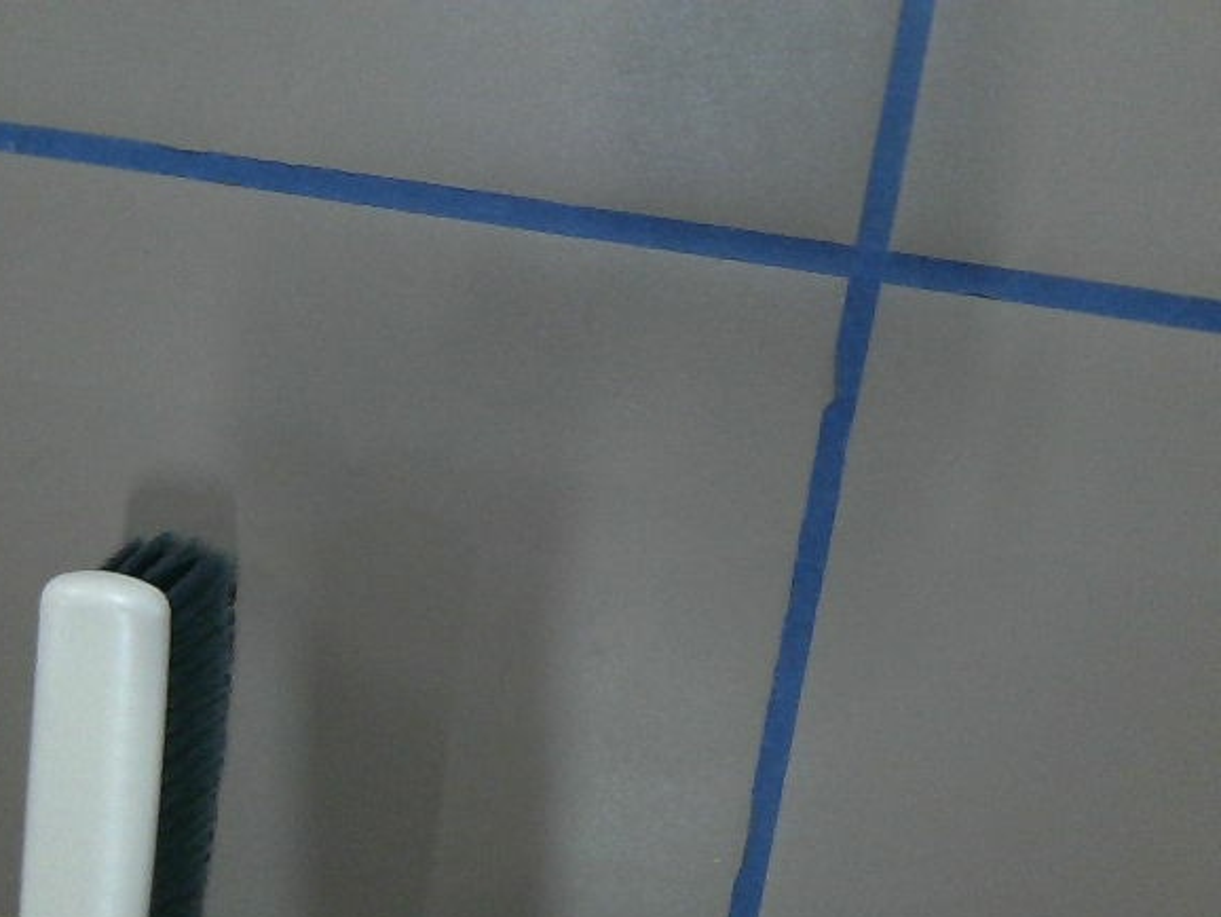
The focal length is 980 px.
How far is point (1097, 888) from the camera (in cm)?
31.8
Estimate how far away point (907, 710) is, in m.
0.319
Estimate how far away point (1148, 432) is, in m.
0.303
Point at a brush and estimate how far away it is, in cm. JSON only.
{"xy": [134, 632], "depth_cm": 29.0}
